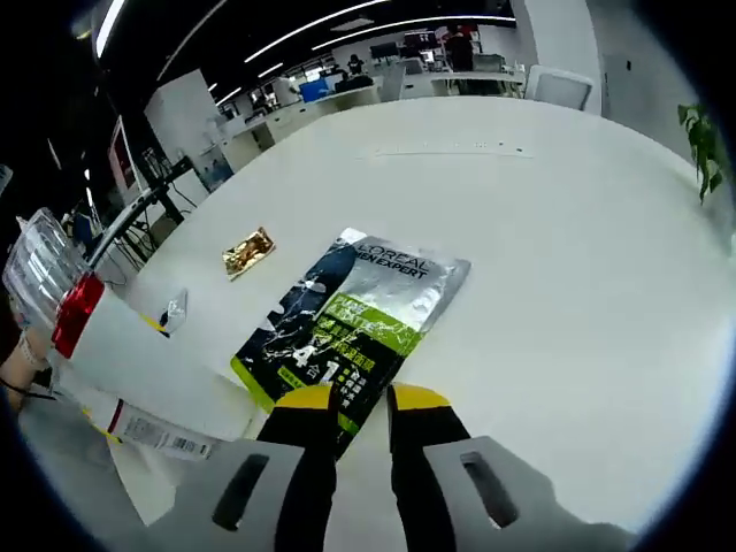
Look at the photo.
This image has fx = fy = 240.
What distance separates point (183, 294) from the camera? 9.9in from the camera.
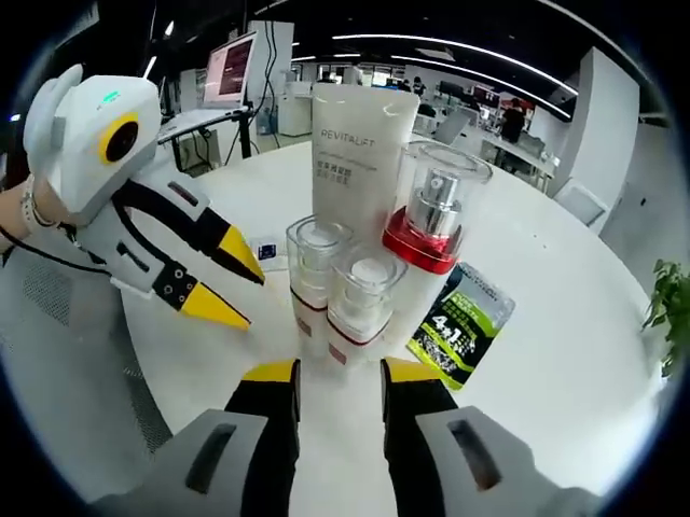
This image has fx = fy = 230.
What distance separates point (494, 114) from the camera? 116.2in from the camera.
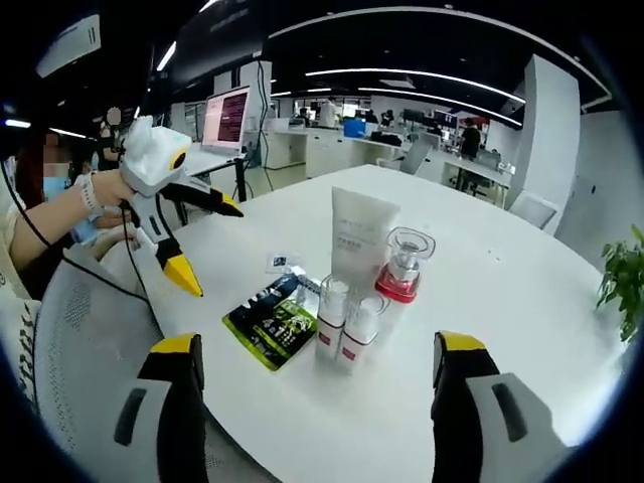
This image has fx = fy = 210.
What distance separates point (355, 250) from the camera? 7.2in from the camera.
